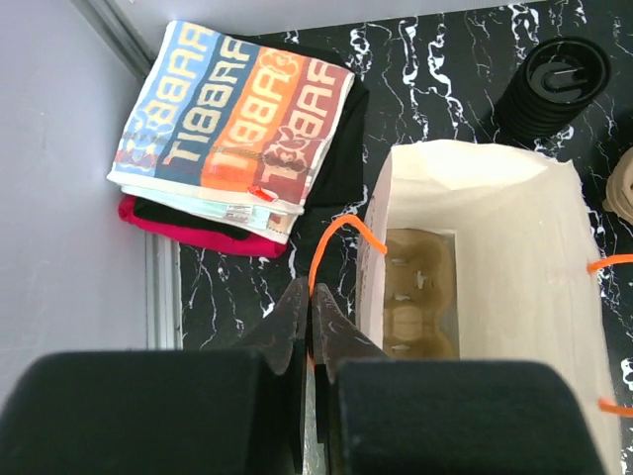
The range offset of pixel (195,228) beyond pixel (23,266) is 14.4 cm.
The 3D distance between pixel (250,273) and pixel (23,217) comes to 24.4 cm.
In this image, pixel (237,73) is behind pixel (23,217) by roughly 16.5 cm.
